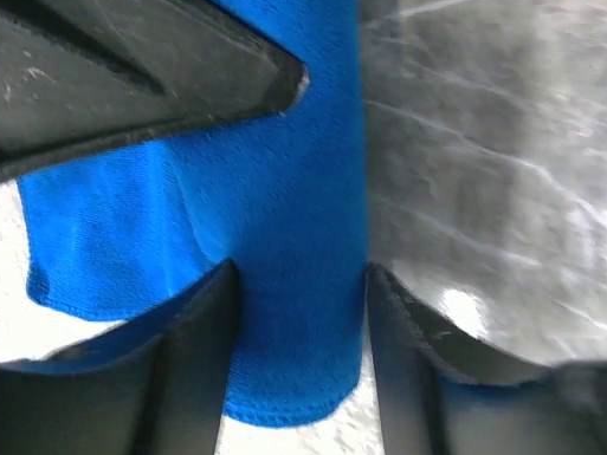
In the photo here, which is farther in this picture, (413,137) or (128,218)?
(128,218)

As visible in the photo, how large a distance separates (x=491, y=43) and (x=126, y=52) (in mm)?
96

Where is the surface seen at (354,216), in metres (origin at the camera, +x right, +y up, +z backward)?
(0.015, 0.003, -0.135)

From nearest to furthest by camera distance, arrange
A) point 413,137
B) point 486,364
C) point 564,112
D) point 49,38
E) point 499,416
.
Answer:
point 499,416 < point 486,364 < point 49,38 < point 564,112 < point 413,137

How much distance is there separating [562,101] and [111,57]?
0.116 meters

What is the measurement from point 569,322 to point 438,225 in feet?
0.162

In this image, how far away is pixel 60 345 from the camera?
0.278 m

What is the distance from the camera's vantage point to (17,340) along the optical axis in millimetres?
301

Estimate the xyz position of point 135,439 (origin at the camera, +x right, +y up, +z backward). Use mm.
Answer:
(-24, -31, -68)

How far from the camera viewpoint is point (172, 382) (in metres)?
0.083

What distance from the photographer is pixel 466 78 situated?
0.131m

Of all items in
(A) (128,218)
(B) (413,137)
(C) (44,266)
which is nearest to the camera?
(B) (413,137)

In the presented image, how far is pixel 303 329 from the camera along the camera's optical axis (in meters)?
0.137

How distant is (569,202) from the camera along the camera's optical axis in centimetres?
12.9

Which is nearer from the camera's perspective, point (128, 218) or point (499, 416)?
point (499, 416)

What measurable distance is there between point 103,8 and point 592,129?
126 millimetres

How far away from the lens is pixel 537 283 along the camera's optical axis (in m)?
0.140

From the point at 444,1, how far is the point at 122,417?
0.128 m

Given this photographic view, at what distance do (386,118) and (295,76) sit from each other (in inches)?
1.60

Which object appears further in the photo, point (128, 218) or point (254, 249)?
point (128, 218)

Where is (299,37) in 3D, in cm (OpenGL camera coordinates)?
(-0.1, 4.8, -11.6)

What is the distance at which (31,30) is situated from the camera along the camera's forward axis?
0.325 ft

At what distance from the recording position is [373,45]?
141 mm
